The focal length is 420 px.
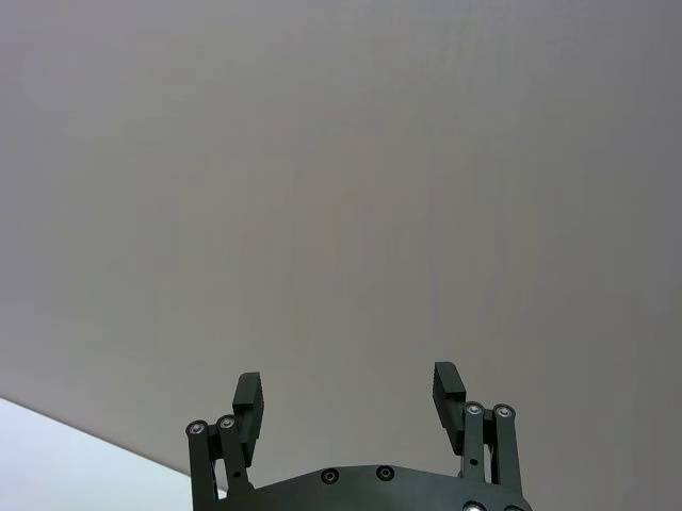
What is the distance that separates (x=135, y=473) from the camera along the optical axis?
1.134ft

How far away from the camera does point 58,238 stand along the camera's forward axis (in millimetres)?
367

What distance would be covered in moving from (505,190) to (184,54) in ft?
0.77

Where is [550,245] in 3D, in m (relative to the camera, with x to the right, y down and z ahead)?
(0.125, -0.006, 0.245)

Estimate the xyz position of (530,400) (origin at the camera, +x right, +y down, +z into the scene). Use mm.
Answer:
(125, 94, 271)

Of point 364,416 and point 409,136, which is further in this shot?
point 364,416

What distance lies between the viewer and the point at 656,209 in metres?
0.22

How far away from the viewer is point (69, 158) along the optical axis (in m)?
0.34

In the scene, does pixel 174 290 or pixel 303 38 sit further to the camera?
pixel 174 290

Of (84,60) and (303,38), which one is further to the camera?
(84,60)

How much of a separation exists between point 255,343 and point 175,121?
17.7 centimetres

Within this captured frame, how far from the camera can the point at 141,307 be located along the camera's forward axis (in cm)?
35.7

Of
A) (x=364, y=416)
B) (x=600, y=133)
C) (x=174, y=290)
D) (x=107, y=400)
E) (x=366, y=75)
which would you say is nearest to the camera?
(x=600, y=133)

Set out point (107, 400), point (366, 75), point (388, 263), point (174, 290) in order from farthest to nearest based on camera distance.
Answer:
point (107, 400) > point (174, 290) > point (388, 263) > point (366, 75)

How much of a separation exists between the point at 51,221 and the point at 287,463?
0.29m

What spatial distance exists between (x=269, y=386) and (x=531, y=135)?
0.26m

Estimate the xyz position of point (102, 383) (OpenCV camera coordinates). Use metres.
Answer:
(-0.220, 0.120, 0.389)

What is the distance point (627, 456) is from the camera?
259 mm

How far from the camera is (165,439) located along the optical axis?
1.247 feet

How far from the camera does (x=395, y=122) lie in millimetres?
257

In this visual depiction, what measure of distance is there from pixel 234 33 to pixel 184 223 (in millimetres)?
141

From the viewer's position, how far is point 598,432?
10.28 inches

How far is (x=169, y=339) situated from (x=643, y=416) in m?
0.34
